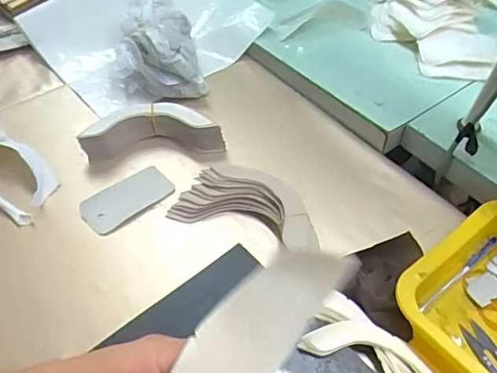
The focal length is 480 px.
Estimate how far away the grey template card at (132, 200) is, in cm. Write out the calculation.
Edges: (86, 223), (165, 176)
Actual size ≈ 10.6 cm
Size in the image = √((165 − 86)² + (223 − 176)²) = 92 px
Depth = focal length × actual size / size in the image = 480 × 10.6 / 92 = 55.3 cm
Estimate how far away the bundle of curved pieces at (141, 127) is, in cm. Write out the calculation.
Edges: (76, 137), (220, 127)
Actual size ≈ 17.9 cm
Size in the image = √((220 − 76)² + (137 − 127)²) = 144 px
Depth = focal length × actual size / size in the image = 480 × 17.9 / 144 = 59.7 cm
